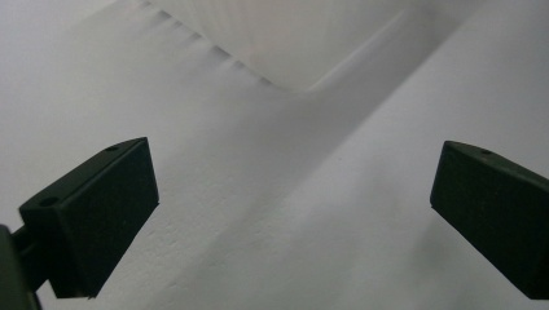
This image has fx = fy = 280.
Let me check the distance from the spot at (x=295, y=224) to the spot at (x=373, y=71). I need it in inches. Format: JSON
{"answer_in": 4.2}
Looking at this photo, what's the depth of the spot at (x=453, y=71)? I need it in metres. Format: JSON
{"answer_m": 0.166}
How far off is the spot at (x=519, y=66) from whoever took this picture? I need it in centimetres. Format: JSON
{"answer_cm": 16.3}
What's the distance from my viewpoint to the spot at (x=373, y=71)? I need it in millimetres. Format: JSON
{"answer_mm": 173}
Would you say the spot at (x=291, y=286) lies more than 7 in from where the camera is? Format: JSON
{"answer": false}
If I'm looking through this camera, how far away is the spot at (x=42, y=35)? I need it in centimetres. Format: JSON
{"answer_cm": 23.4}
